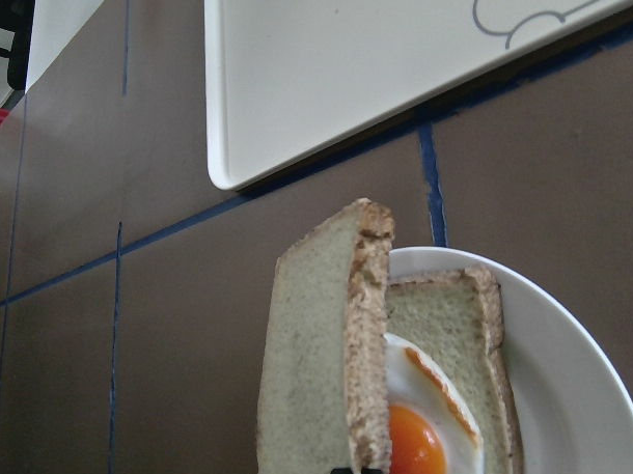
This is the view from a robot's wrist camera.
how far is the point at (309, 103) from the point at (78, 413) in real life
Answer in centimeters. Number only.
46.2
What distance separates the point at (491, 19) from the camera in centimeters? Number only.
27.9
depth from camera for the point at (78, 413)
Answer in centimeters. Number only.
56.7
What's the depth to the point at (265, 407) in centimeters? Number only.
16.5
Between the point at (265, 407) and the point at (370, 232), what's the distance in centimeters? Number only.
7.0
